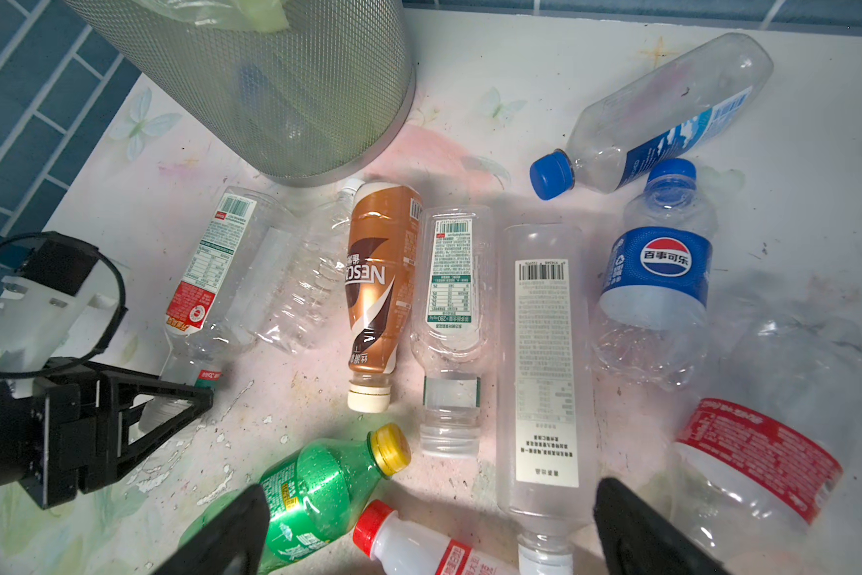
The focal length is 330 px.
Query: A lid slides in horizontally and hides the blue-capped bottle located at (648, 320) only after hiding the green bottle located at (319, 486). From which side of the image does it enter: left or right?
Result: left
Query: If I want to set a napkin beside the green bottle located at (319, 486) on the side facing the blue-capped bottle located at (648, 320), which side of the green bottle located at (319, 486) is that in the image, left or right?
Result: right
